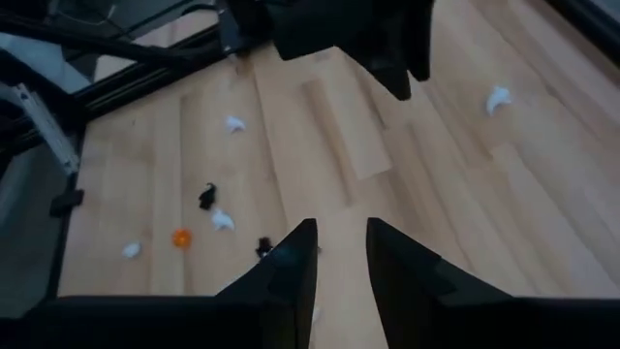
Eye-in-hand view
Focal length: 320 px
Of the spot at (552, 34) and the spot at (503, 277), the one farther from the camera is the spot at (552, 34).
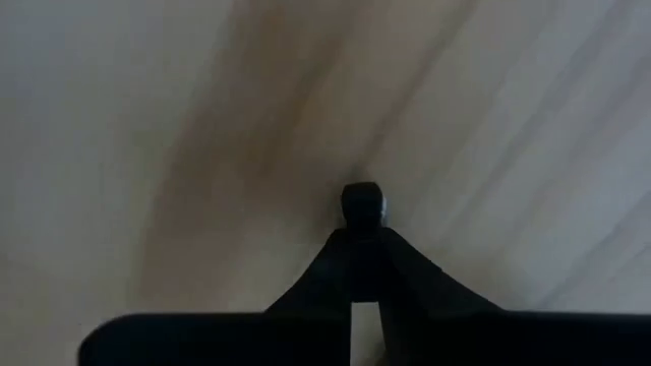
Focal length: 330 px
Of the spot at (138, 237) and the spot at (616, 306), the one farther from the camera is the spot at (616, 306).
